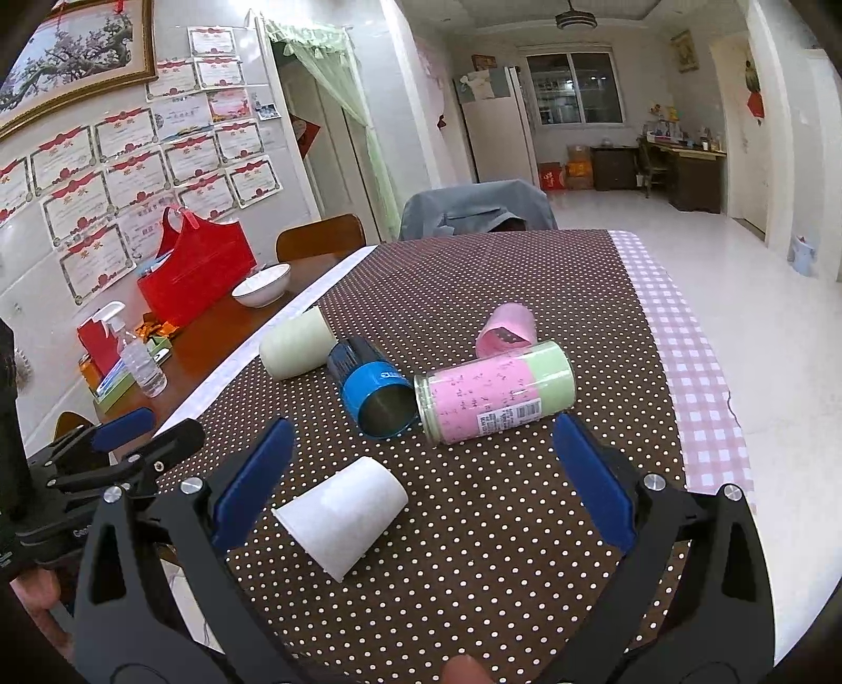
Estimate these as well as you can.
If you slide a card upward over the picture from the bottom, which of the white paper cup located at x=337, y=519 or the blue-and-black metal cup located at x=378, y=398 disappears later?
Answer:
the blue-and-black metal cup
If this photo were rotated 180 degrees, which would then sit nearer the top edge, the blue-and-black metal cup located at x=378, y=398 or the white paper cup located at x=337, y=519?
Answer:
the white paper cup
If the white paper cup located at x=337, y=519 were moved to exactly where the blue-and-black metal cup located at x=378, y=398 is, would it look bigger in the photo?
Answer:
no
